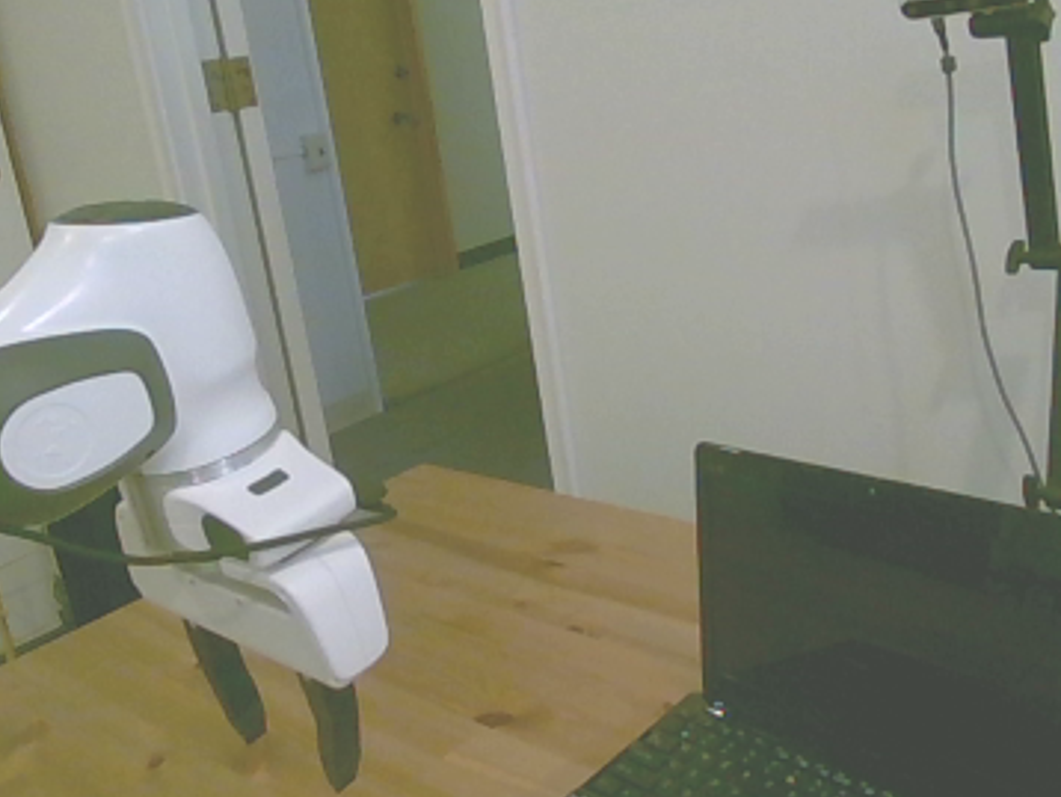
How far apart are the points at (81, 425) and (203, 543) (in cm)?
10.4
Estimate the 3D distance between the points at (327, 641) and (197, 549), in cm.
8.3
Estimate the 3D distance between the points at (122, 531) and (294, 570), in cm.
17.3
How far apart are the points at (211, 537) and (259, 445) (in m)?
0.05
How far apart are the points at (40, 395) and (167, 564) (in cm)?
20.1
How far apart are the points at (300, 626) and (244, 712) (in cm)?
16.0
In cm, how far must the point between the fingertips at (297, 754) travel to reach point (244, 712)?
4.5
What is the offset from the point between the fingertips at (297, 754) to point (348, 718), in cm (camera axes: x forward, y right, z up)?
-4.4, 4.0, 3.6
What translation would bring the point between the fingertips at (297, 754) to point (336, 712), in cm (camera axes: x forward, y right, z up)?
-5.4, 3.6, 4.2
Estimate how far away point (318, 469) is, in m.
0.62
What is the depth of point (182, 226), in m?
0.58
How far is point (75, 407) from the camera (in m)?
0.53
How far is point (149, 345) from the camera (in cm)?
55.5
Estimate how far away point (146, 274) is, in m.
0.56
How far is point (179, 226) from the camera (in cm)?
57.6
